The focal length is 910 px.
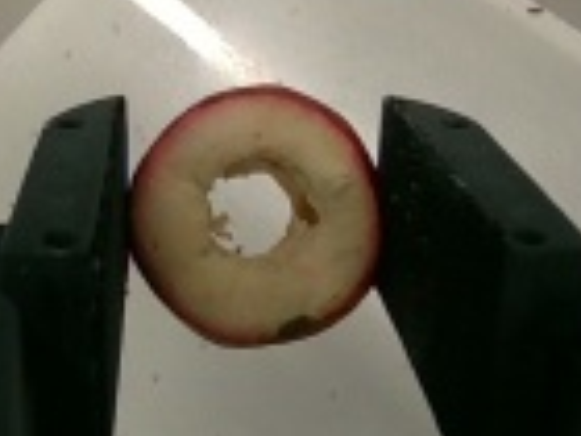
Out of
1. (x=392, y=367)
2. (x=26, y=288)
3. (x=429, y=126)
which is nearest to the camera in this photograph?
(x=26, y=288)

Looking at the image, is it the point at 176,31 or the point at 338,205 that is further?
the point at 176,31

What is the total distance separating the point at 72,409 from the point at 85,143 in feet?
0.092

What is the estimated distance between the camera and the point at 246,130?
8.2 cm

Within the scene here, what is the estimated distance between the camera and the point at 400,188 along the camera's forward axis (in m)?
0.094

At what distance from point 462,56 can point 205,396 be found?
80mm

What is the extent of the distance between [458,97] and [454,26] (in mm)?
14

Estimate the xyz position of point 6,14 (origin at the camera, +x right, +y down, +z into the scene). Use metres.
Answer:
(-0.062, -0.044, 0.187)

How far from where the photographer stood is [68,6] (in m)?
0.189

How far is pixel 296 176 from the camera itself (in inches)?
3.29

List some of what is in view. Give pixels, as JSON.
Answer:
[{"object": "fruit ring", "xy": [255, 218]}]

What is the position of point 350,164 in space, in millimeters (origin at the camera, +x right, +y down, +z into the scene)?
(5, -5, 83)

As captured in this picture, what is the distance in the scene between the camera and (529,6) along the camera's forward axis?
0.574 ft

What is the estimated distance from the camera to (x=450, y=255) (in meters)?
0.082

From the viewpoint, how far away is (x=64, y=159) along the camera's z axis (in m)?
0.085

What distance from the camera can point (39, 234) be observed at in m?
0.072

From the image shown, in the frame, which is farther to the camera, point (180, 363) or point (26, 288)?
point (180, 363)

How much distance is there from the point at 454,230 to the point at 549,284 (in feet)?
0.037
